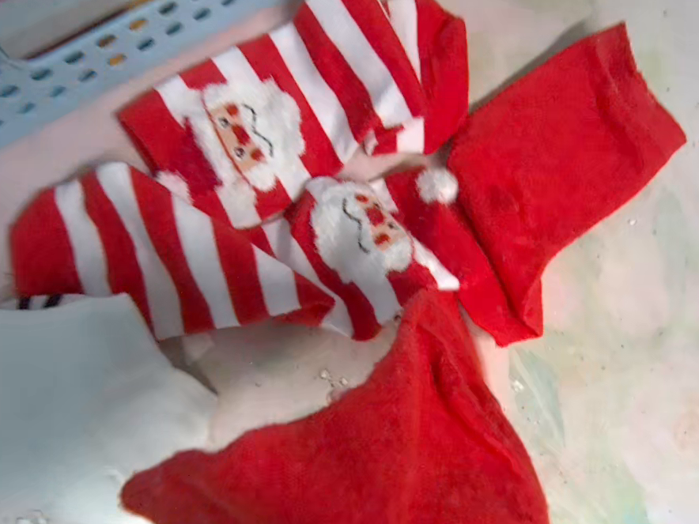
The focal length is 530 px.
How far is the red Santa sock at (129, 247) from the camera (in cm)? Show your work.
Actual size ≈ 14.7 cm
Opposite edges: (20, 215), (331, 308)
Size in pixels = √((331 - 20)² + (308 - 215)²) = 325 px
Distance from the camera = focal length · actual size / size in pixels = 530 · 14.7 / 325 = 24.0 cm
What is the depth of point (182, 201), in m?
0.240
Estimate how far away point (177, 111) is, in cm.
25.9
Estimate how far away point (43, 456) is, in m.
0.220
